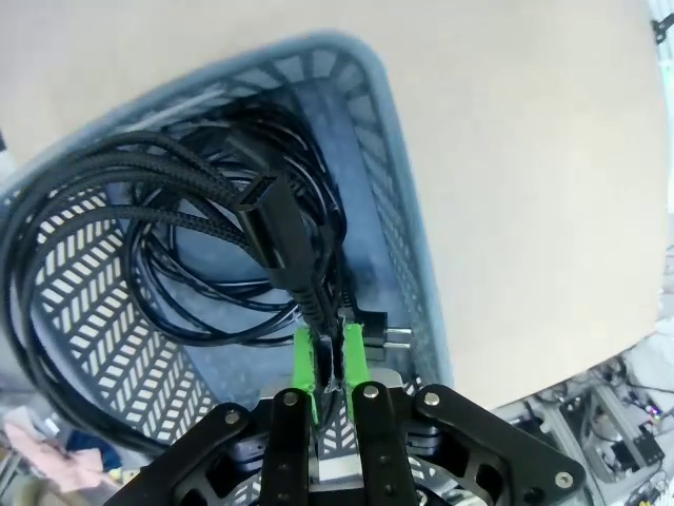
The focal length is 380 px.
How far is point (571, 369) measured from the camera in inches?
14.80

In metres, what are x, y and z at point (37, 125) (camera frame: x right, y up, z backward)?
(-0.259, 0.114, -0.240)

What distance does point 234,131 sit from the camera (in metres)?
0.216

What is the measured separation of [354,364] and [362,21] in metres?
0.224

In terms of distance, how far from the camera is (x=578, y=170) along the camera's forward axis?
0.277m

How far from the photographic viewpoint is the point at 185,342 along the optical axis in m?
0.284

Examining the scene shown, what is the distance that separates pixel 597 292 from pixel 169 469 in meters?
0.400

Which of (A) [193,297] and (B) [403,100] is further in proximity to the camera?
(A) [193,297]

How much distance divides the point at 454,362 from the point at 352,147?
0.748 ft

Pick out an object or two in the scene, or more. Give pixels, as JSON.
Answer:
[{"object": "black cable", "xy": [276, 237]}]

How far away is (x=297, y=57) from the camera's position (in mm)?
141

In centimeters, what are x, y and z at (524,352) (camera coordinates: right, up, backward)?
(19.3, -9.7, -35.8)

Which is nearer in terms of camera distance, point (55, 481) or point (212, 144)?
point (212, 144)

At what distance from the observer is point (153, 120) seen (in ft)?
0.567

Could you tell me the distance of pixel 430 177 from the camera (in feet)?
0.914

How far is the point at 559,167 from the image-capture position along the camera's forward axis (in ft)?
0.905

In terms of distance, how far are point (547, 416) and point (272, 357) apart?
1423mm

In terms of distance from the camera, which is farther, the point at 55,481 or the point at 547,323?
the point at 55,481
